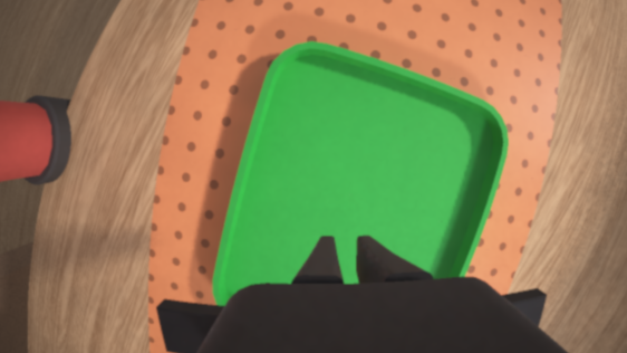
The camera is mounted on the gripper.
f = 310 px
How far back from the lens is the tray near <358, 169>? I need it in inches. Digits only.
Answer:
9.1
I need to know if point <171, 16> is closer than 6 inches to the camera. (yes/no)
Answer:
no
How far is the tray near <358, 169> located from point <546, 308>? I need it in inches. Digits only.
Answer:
10.0
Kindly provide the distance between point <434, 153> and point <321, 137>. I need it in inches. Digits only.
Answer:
3.5
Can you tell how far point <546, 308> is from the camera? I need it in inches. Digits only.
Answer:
9.6
